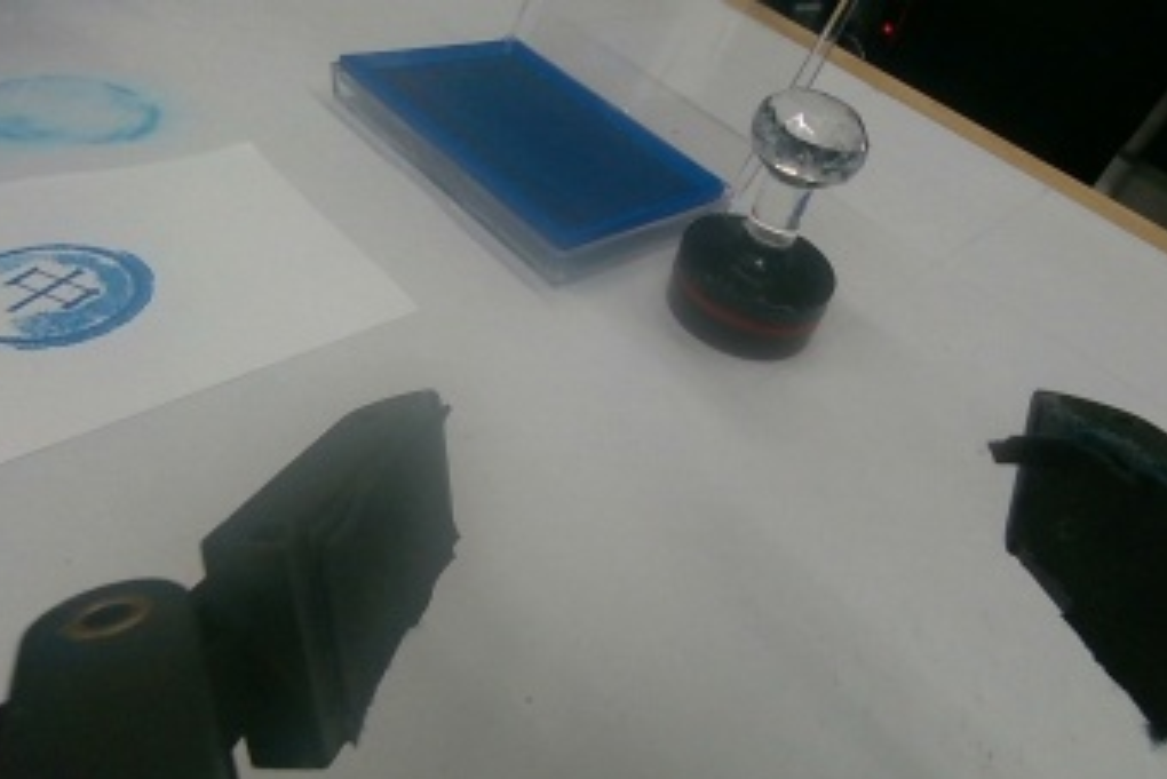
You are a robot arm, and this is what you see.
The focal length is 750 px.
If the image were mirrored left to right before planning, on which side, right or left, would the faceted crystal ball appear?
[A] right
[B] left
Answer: [B] left
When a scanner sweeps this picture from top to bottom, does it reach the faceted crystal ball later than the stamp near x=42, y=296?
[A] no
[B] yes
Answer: [A] no
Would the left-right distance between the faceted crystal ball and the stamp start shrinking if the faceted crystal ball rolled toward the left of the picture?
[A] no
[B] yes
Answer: [B] yes
